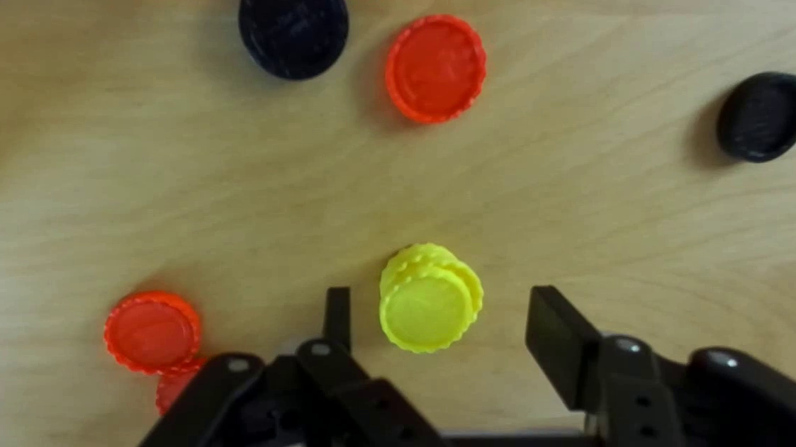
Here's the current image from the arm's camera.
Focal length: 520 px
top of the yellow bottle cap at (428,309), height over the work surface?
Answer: It reaches 2 centimeters.
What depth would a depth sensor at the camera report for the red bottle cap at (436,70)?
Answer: Estimated at 16 centimeters.
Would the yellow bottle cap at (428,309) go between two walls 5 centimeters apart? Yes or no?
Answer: yes
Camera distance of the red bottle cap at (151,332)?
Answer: Roughly 18 centimeters.
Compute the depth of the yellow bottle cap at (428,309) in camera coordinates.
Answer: 18 centimeters or so.
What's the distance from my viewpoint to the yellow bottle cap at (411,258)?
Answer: Roughly 18 centimeters.
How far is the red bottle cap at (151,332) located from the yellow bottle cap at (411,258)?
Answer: They're about 9 centimeters apart.
